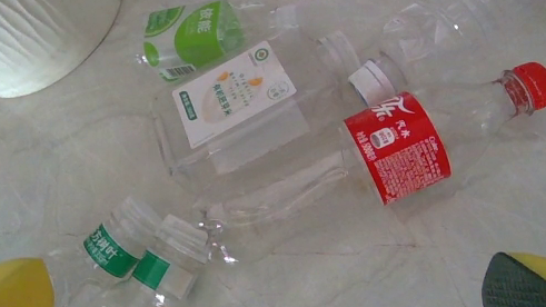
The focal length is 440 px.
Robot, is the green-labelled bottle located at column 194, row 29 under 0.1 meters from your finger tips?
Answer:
Nope
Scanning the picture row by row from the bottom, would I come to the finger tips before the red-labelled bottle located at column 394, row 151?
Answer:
Yep
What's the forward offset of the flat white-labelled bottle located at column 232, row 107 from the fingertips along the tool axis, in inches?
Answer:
8.9 inches
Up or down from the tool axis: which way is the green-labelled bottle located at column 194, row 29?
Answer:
Down
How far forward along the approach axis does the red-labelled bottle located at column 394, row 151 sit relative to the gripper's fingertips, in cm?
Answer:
15.5 centimeters
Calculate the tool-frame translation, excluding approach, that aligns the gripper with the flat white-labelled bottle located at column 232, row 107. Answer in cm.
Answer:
Left: 2.3 centimeters and down: 6.7 centimeters
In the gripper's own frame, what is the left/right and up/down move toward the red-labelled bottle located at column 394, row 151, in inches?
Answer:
Right: 3.0 inches and down: 2.4 inches
